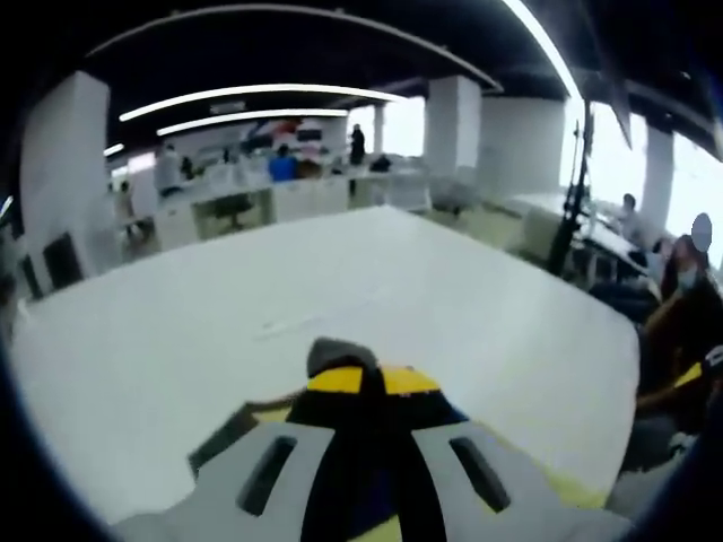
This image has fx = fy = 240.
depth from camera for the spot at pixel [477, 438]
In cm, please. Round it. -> Approximately 5 centimeters.
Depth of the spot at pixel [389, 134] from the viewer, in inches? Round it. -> It's roughly 217 inches from the lens.
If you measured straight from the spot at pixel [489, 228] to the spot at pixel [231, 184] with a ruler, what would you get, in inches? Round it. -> ~134 inches
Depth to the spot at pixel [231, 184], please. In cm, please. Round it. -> The camera is 184 centimeters from the spot at pixel [231, 184].
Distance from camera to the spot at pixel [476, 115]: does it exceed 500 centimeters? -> no
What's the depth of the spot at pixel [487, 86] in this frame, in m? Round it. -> About 3.43 meters from the camera.
